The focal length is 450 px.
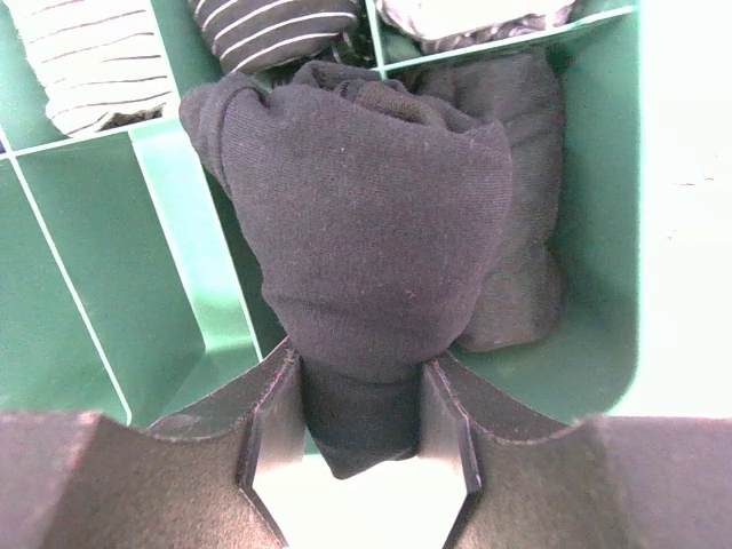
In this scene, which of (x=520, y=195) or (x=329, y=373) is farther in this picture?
(x=520, y=195)

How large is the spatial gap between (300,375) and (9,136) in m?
0.141

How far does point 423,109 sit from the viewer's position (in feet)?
0.313

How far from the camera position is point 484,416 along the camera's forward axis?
74 millimetres

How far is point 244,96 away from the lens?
92 mm

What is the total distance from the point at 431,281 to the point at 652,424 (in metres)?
0.064

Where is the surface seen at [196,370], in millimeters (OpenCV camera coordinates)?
(-93, 49, 244)

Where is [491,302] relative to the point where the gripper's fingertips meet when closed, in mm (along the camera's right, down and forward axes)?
(48, -11, 18)

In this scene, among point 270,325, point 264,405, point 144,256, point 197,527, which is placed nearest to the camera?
point 197,527

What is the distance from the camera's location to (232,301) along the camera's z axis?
235 millimetres

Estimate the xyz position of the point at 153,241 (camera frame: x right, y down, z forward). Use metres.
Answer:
(-0.106, -0.019, 0.224)

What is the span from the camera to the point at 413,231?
3.60 inches

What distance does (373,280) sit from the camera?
9.5 centimetres

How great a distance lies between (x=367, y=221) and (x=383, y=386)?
0.034 m

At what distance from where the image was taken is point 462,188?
0.089 m

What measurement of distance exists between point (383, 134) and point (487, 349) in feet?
0.383

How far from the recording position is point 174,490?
0.031 m

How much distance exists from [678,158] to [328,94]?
168mm

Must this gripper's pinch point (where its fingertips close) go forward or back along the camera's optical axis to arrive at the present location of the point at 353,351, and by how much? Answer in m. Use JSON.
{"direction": "back", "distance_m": 0.045}

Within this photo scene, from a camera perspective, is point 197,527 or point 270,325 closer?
point 197,527

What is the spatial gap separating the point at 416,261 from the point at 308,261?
0.075 feet

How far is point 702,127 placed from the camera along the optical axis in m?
0.178

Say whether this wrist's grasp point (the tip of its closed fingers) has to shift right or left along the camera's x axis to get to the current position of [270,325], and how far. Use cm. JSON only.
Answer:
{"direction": "left", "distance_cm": 3.7}

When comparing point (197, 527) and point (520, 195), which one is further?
point (520, 195)

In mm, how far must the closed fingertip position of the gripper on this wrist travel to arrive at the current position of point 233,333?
116

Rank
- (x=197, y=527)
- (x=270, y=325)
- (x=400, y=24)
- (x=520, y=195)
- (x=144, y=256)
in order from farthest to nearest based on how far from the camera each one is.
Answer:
(x=144, y=256)
(x=270, y=325)
(x=520, y=195)
(x=400, y=24)
(x=197, y=527)

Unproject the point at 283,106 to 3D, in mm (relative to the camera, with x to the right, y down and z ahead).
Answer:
(-16, -34, 89)
